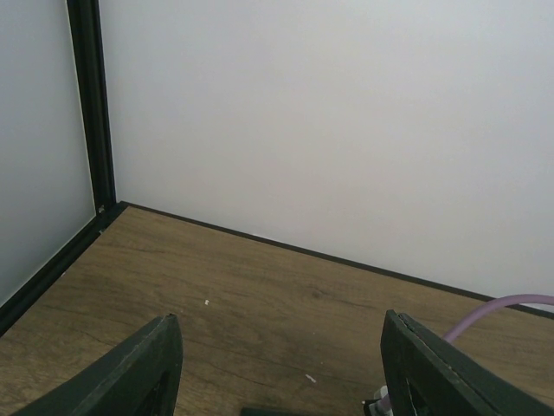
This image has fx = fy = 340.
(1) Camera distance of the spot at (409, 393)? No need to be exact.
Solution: ~3 inches
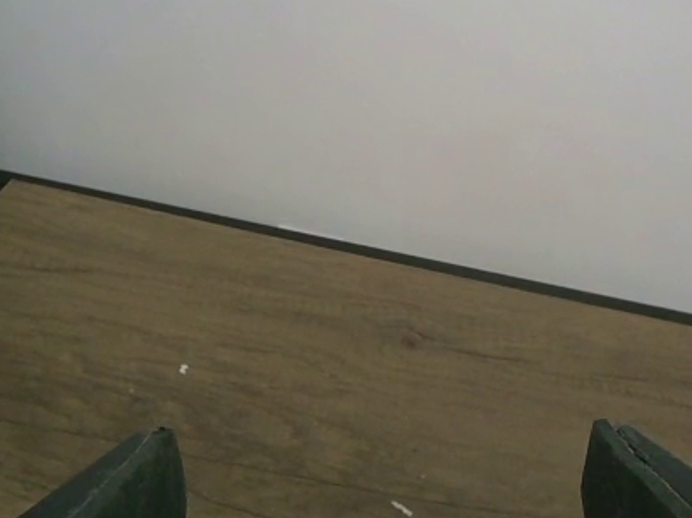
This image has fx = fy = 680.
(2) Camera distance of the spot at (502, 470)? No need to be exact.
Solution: ~19 inches
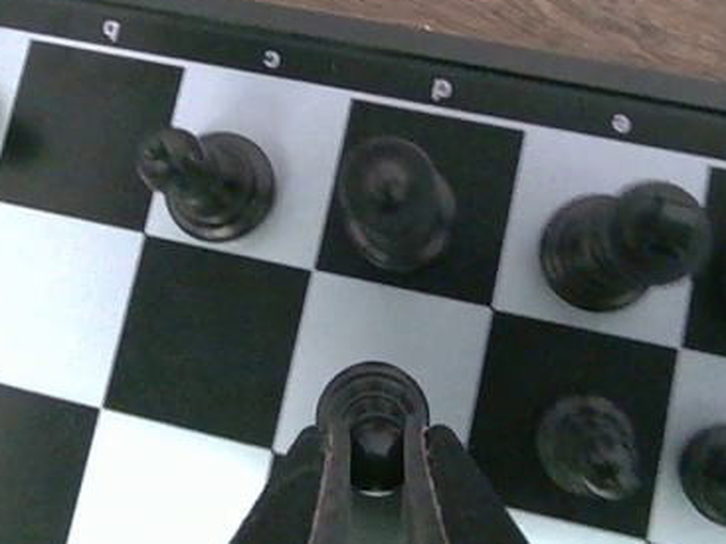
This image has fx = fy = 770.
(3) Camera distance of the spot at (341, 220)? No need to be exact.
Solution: ~5 inches
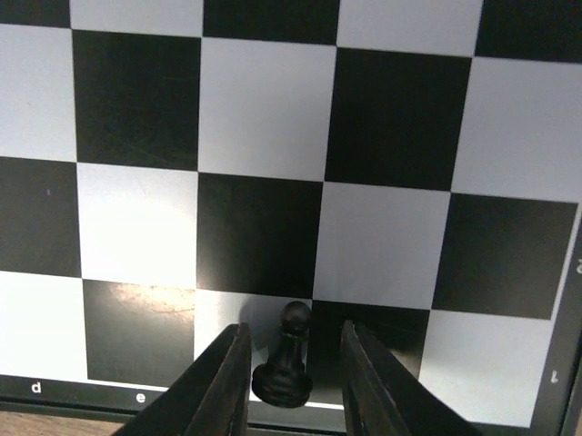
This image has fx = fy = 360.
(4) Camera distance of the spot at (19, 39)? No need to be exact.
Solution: ~3 inches
